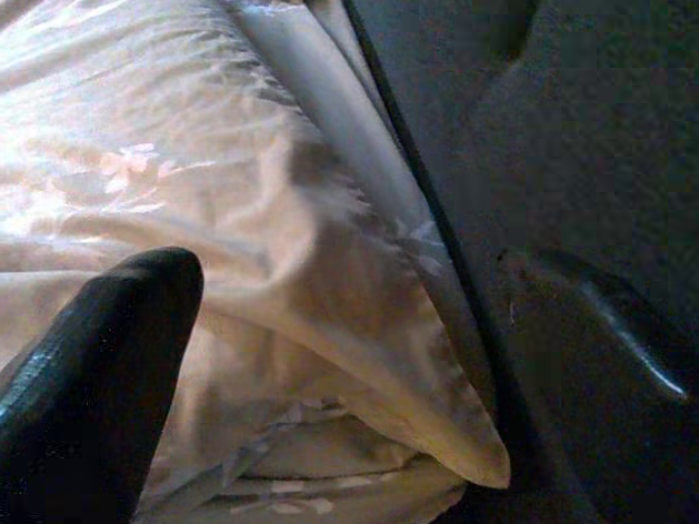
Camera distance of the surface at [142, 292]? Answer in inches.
2.9 in
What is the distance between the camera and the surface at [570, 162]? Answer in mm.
194 mm
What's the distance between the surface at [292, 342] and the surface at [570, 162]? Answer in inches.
5.6 in
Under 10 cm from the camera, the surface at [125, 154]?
No
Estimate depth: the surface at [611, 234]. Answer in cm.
17.4 cm
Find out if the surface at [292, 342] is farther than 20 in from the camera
No
